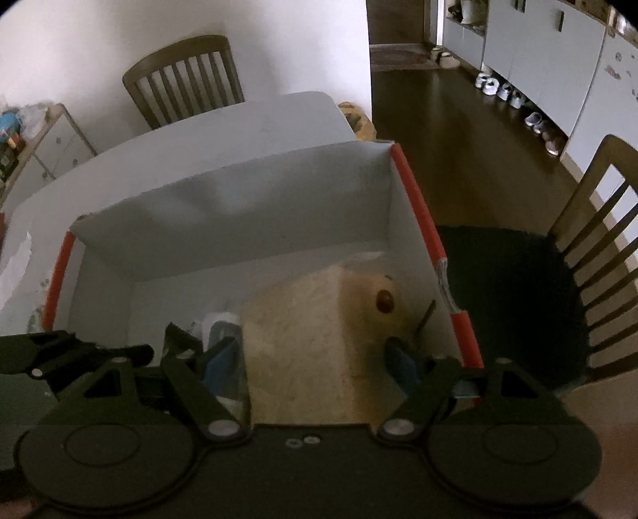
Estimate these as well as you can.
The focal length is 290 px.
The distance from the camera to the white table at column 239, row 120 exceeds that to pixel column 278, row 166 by 8.8 in.
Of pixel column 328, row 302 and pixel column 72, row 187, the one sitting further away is pixel column 72, row 187.
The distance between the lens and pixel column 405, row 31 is 78.6 in.
